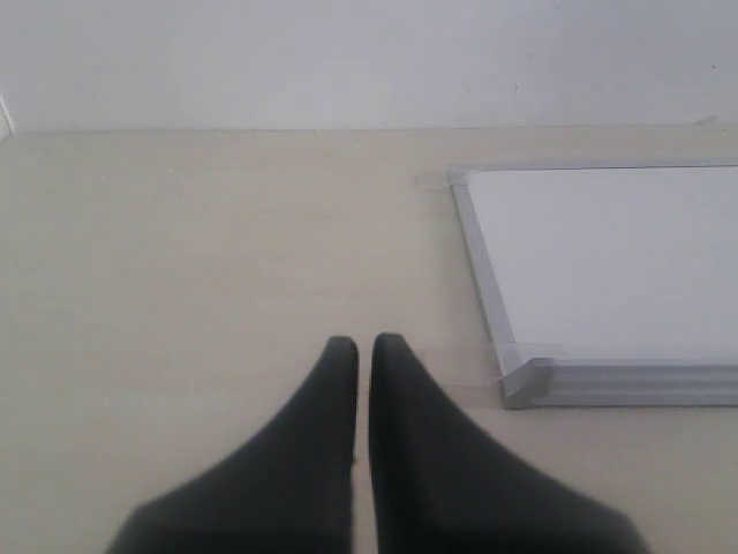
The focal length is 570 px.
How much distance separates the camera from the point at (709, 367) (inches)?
I'd say 13.7 inches.
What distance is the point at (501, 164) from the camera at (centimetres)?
Somewhere near 58.6 centimetres.
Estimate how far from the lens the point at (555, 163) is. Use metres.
About 0.582 metres.
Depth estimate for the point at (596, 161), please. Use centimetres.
About 58.5 centimetres from the camera.
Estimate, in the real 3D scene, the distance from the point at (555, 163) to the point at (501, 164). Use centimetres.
Straight line: 5.4 centimetres.
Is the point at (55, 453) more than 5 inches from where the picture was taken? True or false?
True
